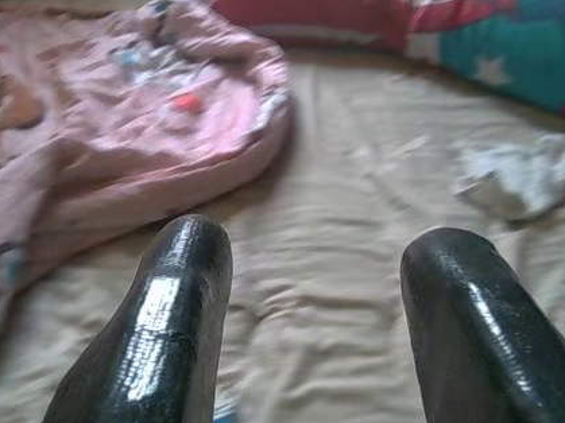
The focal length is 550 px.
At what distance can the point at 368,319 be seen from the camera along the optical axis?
0.569 m

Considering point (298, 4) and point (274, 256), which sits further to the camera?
point (298, 4)

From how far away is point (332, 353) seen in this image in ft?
1.750

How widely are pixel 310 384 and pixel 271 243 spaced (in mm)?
207

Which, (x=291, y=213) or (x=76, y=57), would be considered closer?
(x=291, y=213)

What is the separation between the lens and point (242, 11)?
3.554ft

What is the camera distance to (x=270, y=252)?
0.653 metres

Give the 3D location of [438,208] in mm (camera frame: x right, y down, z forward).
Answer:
(201, -4, 706)

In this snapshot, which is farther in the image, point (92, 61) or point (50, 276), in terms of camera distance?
point (92, 61)

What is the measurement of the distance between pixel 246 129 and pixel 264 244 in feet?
0.625

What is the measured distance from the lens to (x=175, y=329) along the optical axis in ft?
0.214

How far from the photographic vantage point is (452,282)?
0.267 ft

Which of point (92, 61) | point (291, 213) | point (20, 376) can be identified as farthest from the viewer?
point (92, 61)

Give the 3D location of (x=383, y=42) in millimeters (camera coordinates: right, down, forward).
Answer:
(188, -316, 1025)

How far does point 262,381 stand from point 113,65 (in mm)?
704

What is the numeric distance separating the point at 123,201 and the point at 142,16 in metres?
0.591

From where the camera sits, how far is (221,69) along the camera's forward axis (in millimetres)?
1010

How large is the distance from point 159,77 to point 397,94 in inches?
16.88

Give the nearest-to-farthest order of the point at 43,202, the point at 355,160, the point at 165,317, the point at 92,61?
the point at 165,317, the point at 43,202, the point at 355,160, the point at 92,61

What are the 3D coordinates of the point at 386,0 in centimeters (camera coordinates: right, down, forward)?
(18.4, -37.6, 97.9)

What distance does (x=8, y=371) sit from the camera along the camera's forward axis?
0.515 metres

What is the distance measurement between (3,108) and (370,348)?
73.3 cm

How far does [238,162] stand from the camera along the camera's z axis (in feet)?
2.386
